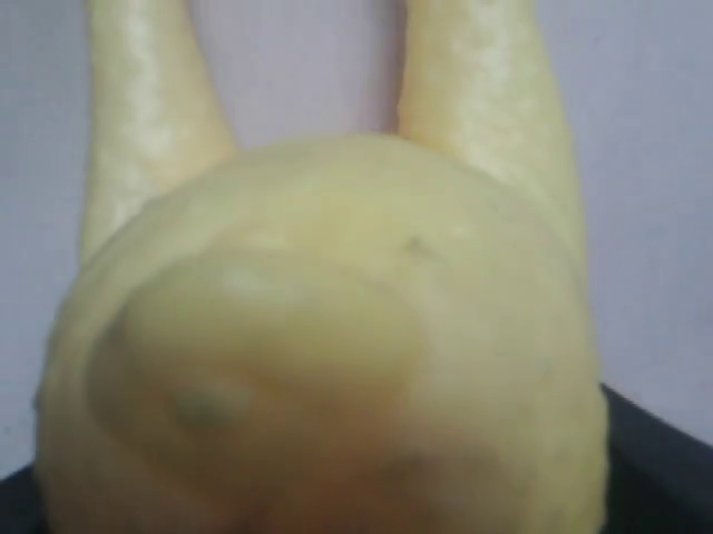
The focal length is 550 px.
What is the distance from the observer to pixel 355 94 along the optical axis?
13.4cm

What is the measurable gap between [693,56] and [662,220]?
0.04m

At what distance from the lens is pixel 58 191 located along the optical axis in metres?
0.14

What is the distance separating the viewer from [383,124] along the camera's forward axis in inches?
5.39

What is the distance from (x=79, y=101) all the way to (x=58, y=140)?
0.038ft

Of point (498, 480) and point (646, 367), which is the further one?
point (646, 367)

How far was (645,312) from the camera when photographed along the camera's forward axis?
15.1 cm

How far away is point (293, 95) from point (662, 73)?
88mm

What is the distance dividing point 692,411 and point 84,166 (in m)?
0.18

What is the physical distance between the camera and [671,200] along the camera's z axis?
14.1 centimetres

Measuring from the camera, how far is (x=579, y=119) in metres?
0.14

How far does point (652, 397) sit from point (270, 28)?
0.14 metres

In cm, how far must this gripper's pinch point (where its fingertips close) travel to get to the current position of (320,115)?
6.8

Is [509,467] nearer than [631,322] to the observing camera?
Yes

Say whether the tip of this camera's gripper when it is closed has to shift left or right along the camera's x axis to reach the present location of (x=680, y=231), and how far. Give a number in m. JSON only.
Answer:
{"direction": "right", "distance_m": 0.083}

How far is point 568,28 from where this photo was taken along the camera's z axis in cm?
12.9

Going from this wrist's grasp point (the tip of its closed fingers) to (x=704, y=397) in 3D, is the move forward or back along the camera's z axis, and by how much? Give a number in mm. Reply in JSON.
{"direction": "forward", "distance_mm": 38}

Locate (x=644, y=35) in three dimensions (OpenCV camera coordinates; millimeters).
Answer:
(67, -49, 129)

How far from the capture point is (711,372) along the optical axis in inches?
6.13

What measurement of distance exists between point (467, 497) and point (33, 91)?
0.441 feet

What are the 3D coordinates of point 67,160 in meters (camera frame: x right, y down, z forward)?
(-0.073, -0.021, 0.140)

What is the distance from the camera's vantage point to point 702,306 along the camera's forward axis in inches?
5.90

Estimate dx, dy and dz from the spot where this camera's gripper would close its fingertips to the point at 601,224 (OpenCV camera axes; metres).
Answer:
(0.062, -0.039, 0.024)

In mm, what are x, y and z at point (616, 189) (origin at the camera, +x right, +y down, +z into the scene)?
(66, -14, 141)

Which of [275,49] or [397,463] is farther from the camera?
[275,49]
